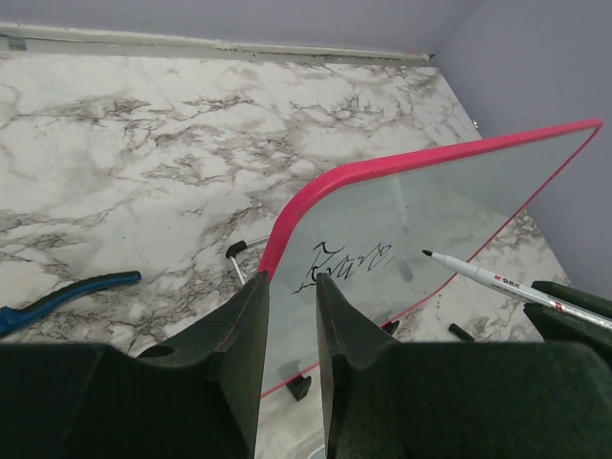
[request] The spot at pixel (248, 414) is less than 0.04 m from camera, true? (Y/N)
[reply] N
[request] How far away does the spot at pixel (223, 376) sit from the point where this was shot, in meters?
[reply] 0.071 m
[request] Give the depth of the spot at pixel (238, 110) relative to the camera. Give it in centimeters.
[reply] 50.6 cm
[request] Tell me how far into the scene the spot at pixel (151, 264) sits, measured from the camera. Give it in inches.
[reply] 14.5 in
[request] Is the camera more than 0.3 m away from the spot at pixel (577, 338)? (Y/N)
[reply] N
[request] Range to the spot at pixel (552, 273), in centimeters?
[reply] 72.0 cm
